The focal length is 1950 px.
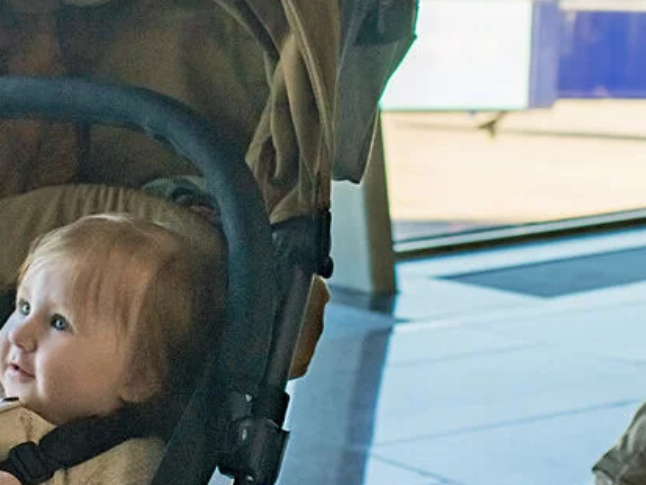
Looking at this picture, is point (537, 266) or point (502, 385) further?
point (537, 266)

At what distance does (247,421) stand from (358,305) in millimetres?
3362

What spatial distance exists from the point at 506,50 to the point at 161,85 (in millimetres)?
4881

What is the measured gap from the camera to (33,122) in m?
2.23

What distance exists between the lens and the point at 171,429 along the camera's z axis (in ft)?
6.43

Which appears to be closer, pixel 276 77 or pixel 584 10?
pixel 276 77

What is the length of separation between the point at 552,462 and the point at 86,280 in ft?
6.12

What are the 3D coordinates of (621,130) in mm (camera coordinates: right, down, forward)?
(1141, -427, 7461)

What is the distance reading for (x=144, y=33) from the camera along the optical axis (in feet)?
7.22

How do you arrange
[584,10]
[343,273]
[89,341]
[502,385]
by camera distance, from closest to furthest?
[89,341] → [502,385] → [343,273] → [584,10]

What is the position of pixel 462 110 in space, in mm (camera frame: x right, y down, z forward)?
(485, -461, 6807)

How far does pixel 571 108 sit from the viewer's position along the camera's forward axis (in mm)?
7310

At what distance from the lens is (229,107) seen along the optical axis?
7.18 ft

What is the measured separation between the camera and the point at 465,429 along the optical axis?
152 inches

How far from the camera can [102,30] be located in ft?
7.28

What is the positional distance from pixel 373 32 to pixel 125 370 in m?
0.52

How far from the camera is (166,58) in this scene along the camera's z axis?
7.19 ft

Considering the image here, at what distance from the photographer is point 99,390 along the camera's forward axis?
1.94 metres

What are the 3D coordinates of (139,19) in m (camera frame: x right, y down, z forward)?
(-0.21, -0.25, 2.20)

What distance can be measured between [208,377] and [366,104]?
0.48m

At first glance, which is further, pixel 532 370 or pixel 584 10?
pixel 584 10

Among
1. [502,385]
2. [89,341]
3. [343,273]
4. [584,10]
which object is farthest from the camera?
[584,10]
